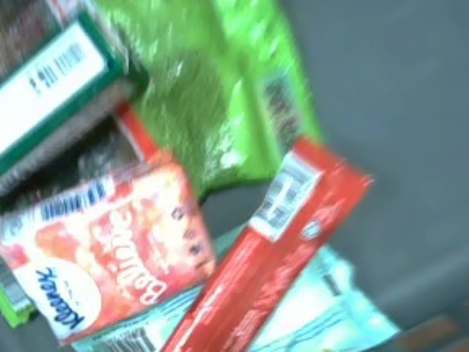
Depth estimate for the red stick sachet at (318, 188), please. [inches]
approximately 8.0 inches
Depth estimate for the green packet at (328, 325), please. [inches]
approximately 8.8 inches
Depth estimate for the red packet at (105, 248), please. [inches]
approximately 7.7 inches
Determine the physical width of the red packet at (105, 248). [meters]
approximately 0.071 meters
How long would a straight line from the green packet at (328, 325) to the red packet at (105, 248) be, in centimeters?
approximately 9.8 centimeters
